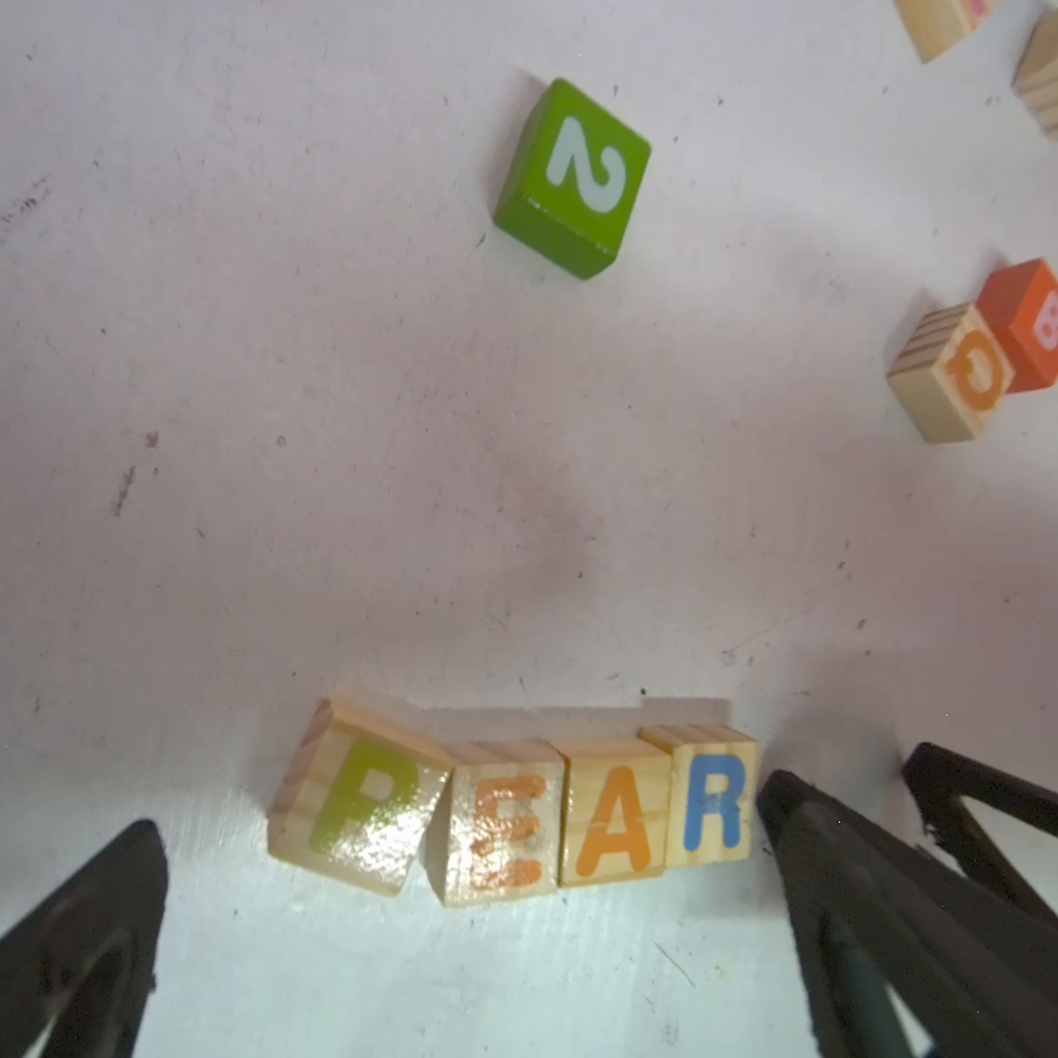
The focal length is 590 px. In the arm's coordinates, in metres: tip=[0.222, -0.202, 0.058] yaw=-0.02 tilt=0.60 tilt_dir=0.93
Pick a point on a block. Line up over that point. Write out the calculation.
Block: at (368, 777)
Going straight down, the gripper lands at: (390, 772)
Error right in the picture ≈ -0.004 m
Error up in the picture ≈ 0.000 m
Picture right, in the arm's axes = (cos(yaw), sin(yaw)) = (cos(-0.02), sin(-0.02)) = (1.000, -0.020)
Picture up, in the arm's axes = (-sin(yaw), cos(yaw)) = (0.020, 1.000)
Move = error right × picture right + error up × picture up = -0.004 × (1.000, -0.020) + 0.000 × (0.020, 1.000) = (-0.004, 0.000) m
Goal = tip + move = (0.222, -0.202) + (-0.004, 0.000) = (0.218, -0.202) m
Length of the move = √((-0.004)² + 0.000²) = 0.004 m
Lined up to begin with (within 0.02 m)? 0.004 < 0.02, so yes
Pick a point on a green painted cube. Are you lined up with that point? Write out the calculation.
Green painted cube: at (568, 200)
Going straight down, the gripper lands at: (390, 772)
Error right in the picture ≈ 0.042 m
Error up in the picture ≈ 0.121 m
Picture right, in the arm's axes = (cos(yaw), sin(yaw)) = (cos(-0.02), sin(-0.02)) = (1.000, -0.020)
Picture up, in the arm's axes = (-sin(yaw), cos(yaw)) = (0.020, 1.000)
Move = error right × picture right + error up × picture up = 0.042 × (1.000, -0.020) + 0.121 × (0.020, 1.000) = (0.044, 0.120) m
Goal = tip + move = (0.222, -0.202) + (0.044, 0.120) = (0.266, -0.082) m
Length of the move = √(0.044² + 0.120²) = 0.128 m
Lined up (within 0.02 m)? 0.128 ≥ 0.02, so no
